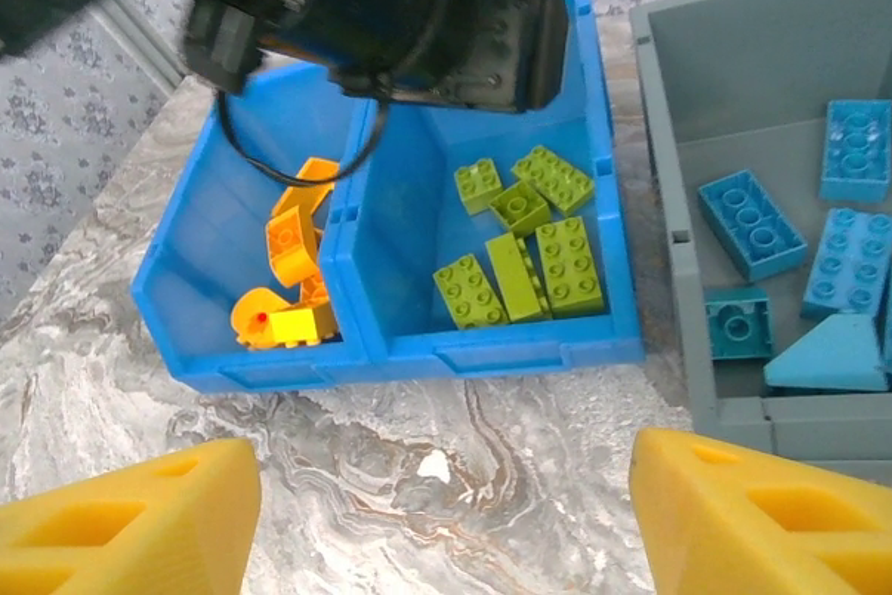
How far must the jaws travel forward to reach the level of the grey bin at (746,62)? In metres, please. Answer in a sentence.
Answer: Counting only the direction the gripper points, the grey bin at (746,62) is ahead of the jaw tips by 0.301 metres.
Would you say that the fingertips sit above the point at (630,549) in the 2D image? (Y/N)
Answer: Y.
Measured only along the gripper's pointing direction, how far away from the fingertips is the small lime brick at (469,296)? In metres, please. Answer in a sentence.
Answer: The fingertips would draw even with the small lime brick at (469,296) after a forward move of 0.259 metres.
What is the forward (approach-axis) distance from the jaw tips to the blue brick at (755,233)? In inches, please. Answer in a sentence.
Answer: Depth-wise, along the approach, the blue brick at (755,233) lies in front of the fingers by 9.1 inches.
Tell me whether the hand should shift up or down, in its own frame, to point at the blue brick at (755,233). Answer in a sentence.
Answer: In the end effector's frame, the vertical direction toward the blue brick at (755,233) is down.
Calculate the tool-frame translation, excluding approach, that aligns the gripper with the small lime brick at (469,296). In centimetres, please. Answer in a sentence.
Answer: To line the gripper up with the small lime brick at (469,296) in its own frame, it should move 2.1 centimetres to the right and 12.3 centimetres down.
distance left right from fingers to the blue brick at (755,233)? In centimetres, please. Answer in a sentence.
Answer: The left/right gap between the gripper fingers and the blue brick at (755,233) measures 18.3 centimetres to the right.
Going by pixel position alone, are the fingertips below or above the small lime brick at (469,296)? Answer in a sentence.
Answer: In the photo, the fingertips are below the small lime brick at (469,296).
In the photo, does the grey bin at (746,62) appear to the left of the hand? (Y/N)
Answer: N
